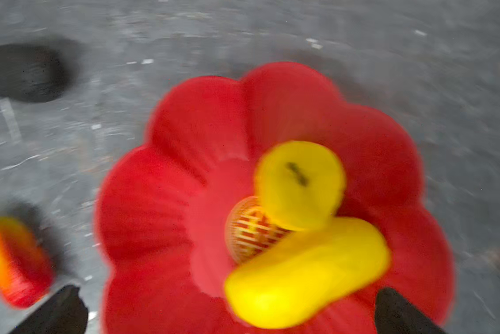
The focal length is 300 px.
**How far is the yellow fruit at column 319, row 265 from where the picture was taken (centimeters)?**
20.4

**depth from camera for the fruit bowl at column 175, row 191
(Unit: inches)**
10.0

